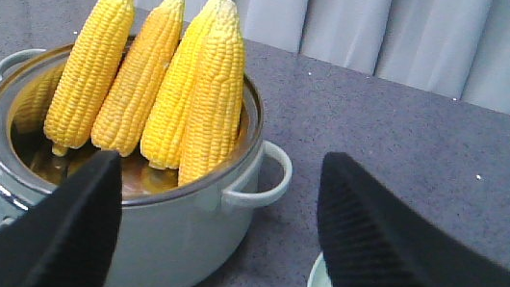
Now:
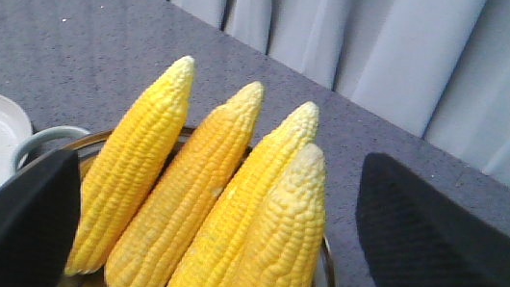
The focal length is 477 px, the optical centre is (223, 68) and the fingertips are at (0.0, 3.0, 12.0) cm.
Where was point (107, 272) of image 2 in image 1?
[94, 136]
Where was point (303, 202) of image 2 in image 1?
[229, 33]
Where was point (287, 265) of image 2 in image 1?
[226, 73]
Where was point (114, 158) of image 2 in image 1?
[87, 48]
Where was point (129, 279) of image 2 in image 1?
[114, 134]
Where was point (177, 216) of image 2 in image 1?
[141, 83]
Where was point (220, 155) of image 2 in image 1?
[164, 38]
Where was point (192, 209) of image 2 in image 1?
[151, 77]
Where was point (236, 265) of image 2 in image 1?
[190, 100]
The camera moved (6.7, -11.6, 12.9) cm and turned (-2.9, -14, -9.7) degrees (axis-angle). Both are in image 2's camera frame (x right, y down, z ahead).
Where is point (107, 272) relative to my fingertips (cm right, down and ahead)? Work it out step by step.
Same point in image 1: (94, 136)
Lens distortion: small
Corrected for the turn = (94, 136) rotated by (2.9, 14, 9.7) degrees = (206, 97)
Disparity in y = 97 - 272 = -175 px
Pixels from centre = 97 - 68 = 29 px
Depth = (focal length * move down - pixels from centre * move ahead) / disparity = (477 * (-11.6) - 29 * 12.9) / (-175) = (-5533.2 - 374.1) / (-175) = -5907.3 / (-175) = 33.8 cm
Right of the camera = (x - centre x) * depth / focal length = (107 - 223) * 33.8 / 477 = -8.2 cm
Down from the camera = (y - centre y) * depth / focal length = (272 - 68) * 33.8 / 477 = 14.5 cm
From the fingertips = (right, down, depth) - fingertips = (-8.2, 14.5, 33.8) - (0.0, 3.0, 12.0) = (-8.2, 11.5, 21.8) cm
Would the fingertips close on that exact spot? no
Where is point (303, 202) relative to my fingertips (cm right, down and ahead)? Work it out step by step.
Same point in image 1: (229, 33)
Lens distortion: small
Corrected for the turn = (229, 33) rotated by (2.9, 14, 9.7) degrees = (356, 19)
Disparity in y = 19 - 202 = -183 px
Pixels from centre = 19 - 68 = -49 px
Depth = (focal length * move down - pixels from centre * move ahead) / disparity = (477 * (-11.6) - (-49) * 12.9) / (-183) = (-5533.2 - (-632.1)) / (-183) = -4901.1 / (-183) = 26.8 cm
Right of the camera = (x - centre x) * depth / focal length = (303 - 223) * 26.8 / 477 = 4.5 cm
Down from the camera = (y - centre y) * depth / focal length = (202 - 68) * 26.8 / 477 = 7.5 cm
From the fingertips = (right, down, depth) - fingertips = (4.5, 7.5, 26.8) - (0.0, 3.0, 12.0) = (4.5, 4.5, 14.8) cm
Would the fingertips close on that exact spot? no
